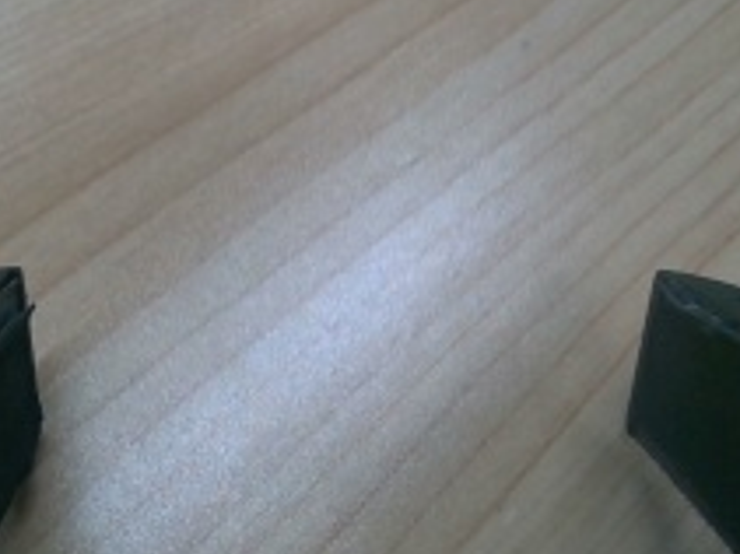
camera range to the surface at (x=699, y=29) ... 155 millimeters
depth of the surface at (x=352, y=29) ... 142 millimeters
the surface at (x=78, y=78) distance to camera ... 127 millimeters
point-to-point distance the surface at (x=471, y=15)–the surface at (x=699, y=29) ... 44 millimeters
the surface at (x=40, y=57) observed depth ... 128 millimeters
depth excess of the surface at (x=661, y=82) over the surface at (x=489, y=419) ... 37 millimeters
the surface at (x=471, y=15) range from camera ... 148 millimeters
